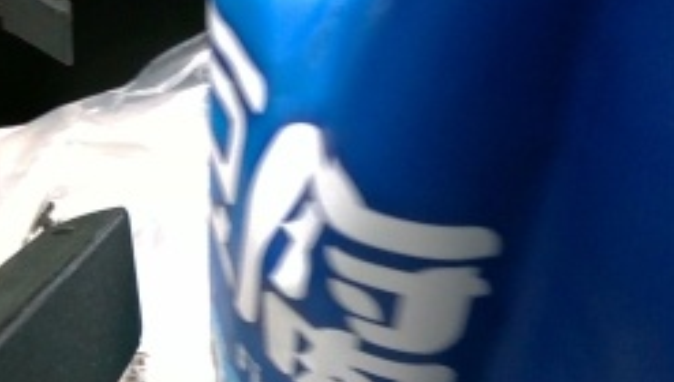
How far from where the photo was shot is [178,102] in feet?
0.72

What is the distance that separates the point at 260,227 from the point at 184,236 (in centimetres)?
20.9

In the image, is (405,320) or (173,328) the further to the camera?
(173,328)

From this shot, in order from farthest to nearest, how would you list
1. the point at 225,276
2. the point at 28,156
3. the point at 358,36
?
1. the point at 28,156
2. the point at 225,276
3. the point at 358,36

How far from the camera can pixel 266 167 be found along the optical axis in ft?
0.21

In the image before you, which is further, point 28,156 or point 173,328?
point 173,328

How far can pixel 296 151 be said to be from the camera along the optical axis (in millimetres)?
57

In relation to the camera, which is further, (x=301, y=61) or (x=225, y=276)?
(x=225, y=276)

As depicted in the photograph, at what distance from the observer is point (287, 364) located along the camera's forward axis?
0.07 m

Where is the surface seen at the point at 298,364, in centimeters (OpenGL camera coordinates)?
(-0.4, -1.9, -6.7)

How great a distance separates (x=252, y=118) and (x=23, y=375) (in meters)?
0.04

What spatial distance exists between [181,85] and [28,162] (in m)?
0.06

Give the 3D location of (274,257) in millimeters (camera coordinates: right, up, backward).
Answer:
(-7, -7, -63)

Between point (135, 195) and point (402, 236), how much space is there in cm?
20.6

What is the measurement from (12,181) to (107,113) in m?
0.04

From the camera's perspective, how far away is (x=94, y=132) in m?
0.20

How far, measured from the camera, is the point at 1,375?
0.195 feet

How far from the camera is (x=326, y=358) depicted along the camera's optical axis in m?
0.06

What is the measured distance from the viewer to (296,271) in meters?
0.06

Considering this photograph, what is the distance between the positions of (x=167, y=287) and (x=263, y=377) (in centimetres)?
18.1

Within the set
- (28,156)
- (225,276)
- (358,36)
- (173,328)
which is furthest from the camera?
(173,328)

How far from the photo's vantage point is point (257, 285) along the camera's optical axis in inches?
2.66

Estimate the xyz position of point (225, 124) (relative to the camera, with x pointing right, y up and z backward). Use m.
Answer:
(-0.013, 0.008, -0.071)
